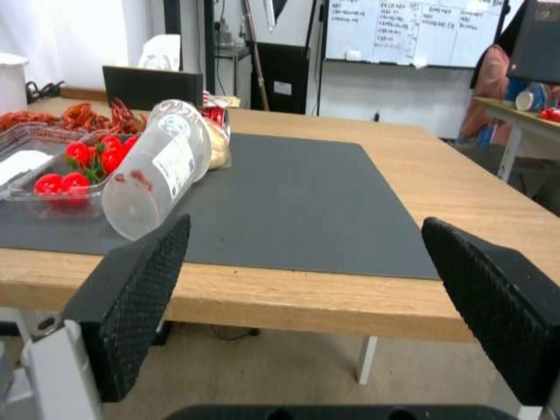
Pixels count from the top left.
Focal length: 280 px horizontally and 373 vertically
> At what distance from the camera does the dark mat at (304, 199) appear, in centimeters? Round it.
Approximately 38 cm.
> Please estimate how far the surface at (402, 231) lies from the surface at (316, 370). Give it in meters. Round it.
Approximately 0.85 m.
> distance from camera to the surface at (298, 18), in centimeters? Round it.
Approximately 248 cm.
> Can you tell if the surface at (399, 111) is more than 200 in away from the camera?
No.
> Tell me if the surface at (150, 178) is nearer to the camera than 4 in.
No.
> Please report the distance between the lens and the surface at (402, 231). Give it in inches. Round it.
Approximately 13 in.
